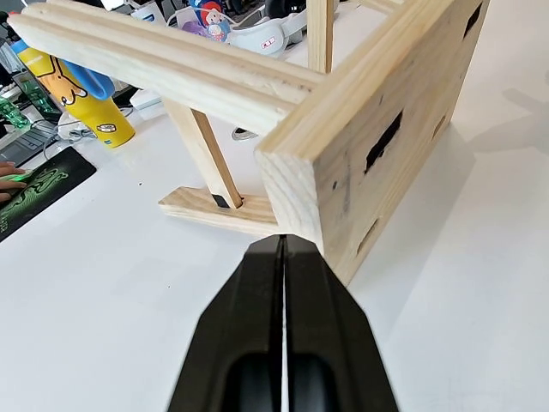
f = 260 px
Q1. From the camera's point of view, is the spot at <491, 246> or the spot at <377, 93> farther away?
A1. spot at <491, 246>

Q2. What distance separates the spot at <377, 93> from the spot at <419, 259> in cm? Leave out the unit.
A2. 13

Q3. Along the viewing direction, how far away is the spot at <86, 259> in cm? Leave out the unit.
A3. 31

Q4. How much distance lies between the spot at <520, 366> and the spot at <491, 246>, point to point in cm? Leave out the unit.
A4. 8

